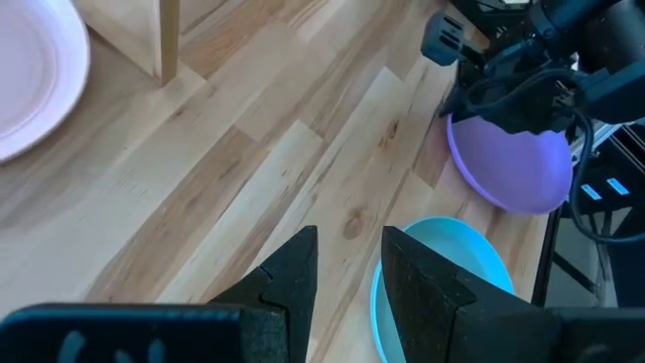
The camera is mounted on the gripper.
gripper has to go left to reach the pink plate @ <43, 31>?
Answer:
yes
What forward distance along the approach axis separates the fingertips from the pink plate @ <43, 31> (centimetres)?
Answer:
Roughly 18.3 centimetres.
